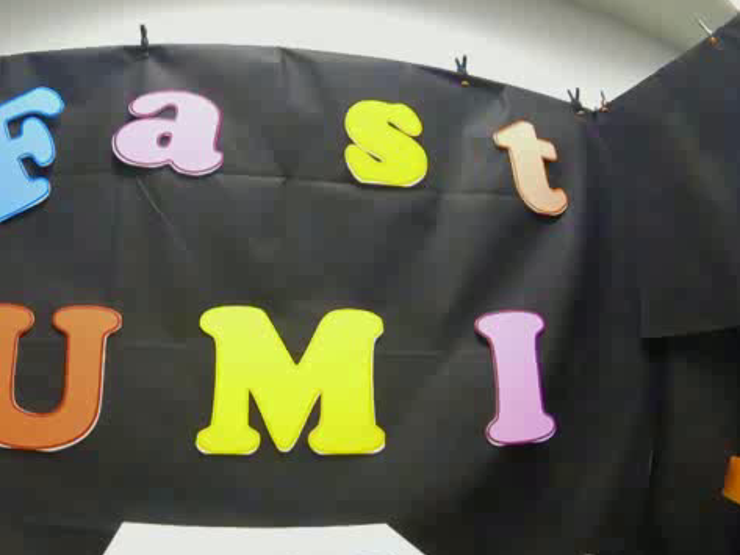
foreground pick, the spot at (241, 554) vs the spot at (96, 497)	The spot at (241, 554).
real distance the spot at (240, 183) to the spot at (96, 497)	71.8 centimetres.
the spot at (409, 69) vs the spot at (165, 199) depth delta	31.1 centimetres.
